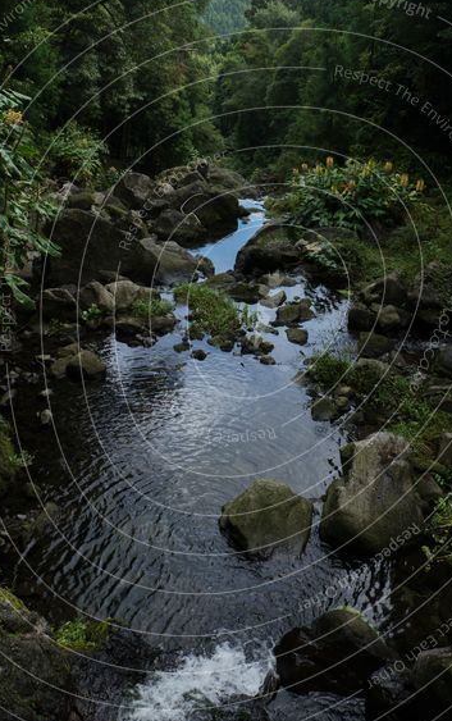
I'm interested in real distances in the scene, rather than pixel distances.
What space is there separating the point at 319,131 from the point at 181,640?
27857 mm

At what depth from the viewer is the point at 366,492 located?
718cm

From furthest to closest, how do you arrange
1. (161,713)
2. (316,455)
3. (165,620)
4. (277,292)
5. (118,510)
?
(277,292) → (316,455) → (118,510) → (165,620) → (161,713)

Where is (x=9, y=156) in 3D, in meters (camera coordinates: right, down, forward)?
(-2.16, -2.05, 5.67)

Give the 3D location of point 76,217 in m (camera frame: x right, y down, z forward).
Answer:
(-3.81, -3.70, 14.42)

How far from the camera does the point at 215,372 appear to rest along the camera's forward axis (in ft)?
38.6

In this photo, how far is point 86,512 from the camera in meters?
7.49

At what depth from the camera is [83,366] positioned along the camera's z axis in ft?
35.3

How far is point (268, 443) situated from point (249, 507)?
229 cm

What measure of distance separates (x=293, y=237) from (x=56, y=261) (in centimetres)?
961

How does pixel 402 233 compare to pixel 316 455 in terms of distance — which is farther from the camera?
pixel 402 233

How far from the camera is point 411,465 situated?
8181mm

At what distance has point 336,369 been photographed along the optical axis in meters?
11.3

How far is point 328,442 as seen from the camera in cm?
945

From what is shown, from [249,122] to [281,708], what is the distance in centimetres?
4906

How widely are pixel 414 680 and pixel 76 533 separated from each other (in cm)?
420

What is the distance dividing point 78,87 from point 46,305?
57.9 ft

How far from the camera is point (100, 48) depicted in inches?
1058

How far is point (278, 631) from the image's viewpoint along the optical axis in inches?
235

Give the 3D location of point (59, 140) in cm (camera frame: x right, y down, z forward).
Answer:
(-696, -932, 2362)

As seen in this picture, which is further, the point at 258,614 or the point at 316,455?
the point at 316,455

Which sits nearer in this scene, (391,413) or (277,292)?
(391,413)

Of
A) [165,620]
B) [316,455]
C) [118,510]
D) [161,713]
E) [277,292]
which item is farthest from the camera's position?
[277,292]
